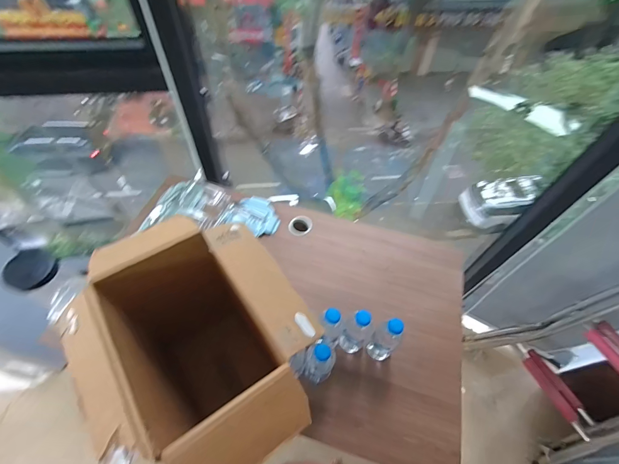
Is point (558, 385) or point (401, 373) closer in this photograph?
point (401, 373)

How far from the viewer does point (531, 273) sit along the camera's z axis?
111.7cm

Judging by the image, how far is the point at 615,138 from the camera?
30.54 inches

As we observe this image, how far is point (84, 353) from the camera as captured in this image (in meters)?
0.395

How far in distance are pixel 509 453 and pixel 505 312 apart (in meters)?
0.552

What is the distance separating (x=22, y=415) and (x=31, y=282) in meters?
1.098

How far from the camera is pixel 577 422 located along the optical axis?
3.405ft

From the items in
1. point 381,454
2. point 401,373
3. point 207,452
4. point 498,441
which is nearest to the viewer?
point 207,452

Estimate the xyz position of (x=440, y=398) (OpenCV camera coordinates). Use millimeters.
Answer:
(289, 368, 676)

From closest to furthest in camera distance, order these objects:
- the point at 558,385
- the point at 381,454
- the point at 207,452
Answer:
the point at 207,452 < the point at 381,454 < the point at 558,385

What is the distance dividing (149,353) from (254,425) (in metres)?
0.348

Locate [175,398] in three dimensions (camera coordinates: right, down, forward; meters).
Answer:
(-0.288, 0.357, 0.660)

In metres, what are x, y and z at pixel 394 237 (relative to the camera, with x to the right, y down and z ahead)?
(0.279, 0.018, 1.007)

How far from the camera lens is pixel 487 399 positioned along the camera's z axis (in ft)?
4.428

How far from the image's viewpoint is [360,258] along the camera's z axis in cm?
91.1

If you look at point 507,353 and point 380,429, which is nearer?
point 380,429

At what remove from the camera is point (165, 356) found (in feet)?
2.058

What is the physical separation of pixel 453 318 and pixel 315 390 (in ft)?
1.241

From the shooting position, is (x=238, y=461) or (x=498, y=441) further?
(x=498, y=441)

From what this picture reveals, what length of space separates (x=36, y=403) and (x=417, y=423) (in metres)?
1.444

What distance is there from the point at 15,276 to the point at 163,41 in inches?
23.24

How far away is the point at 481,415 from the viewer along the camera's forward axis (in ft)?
4.368

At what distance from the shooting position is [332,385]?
2.352ft
